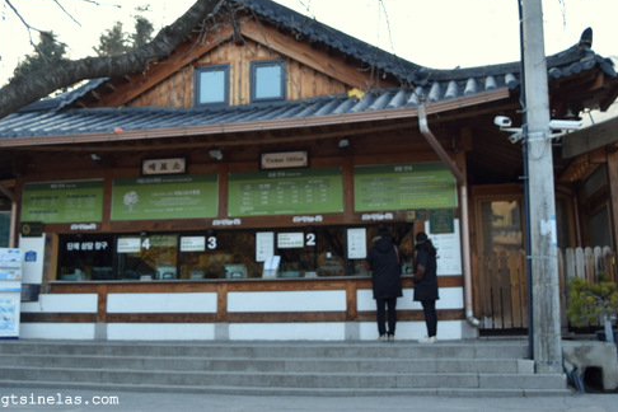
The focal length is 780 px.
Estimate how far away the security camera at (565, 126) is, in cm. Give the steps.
Opposite edges: (548, 124), (582, 125)
Real size ≈ 38.8 cm
Size in the image = sqrt((582 - 548)^2 + (125 - 124)^2) = 34 px
Depth = focal length * real size / size in the image = 780 * 38.8 / 34 = 890.1 cm
